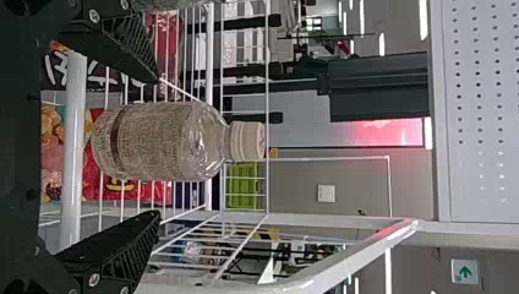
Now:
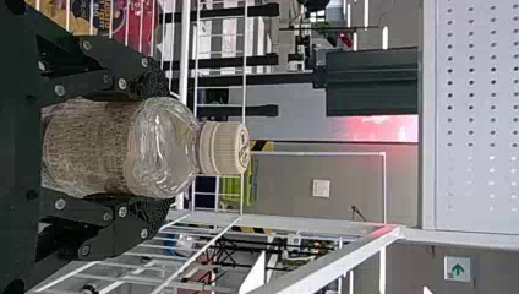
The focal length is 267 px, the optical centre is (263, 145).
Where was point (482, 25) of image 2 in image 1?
[486, 32]
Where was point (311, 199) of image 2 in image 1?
[317, 204]
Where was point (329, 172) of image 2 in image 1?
[334, 177]
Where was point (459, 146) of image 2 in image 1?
[470, 143]
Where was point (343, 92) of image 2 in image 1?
[346, 98]
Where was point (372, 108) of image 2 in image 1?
[375, 113]
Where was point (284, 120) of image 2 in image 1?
[289, 127]
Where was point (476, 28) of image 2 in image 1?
[480, 35]
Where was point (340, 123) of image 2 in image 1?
[344, 128]
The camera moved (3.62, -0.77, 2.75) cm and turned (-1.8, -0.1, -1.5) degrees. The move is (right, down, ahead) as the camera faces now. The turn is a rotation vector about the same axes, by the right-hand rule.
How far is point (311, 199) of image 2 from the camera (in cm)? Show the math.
In image 1: (317, 204)
Lens distortion: small
With the camera's turn undone = (317, 204) rotated by (1.8, 0.1, 1.5) degrees = (316, 197)
Parallax in x = 316 - 311 = 5 px, too small to triangulate
Depth ≈ 197.5 cm
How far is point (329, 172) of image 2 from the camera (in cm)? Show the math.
In image 1: (334, 177)
Lens distortion: small
With the camera's turn undone = (334, 177) rotated by (1.8, 0.1, 1.5) degrees = (334, 170)
Parallax in x = 334 - 329 = 5 px, too small to triangulate
Depth ≈ 196.3 cm
